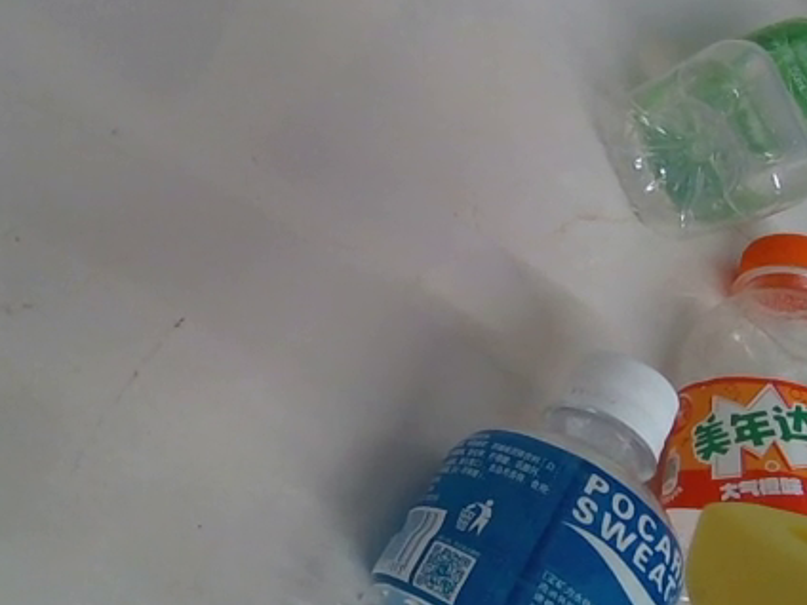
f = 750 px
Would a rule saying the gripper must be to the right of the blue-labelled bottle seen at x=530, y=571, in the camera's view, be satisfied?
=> no
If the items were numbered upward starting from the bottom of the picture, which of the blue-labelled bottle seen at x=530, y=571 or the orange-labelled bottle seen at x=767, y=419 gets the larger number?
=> the orange-labelled bottle
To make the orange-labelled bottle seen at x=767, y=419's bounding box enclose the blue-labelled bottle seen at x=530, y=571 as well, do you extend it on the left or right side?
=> left
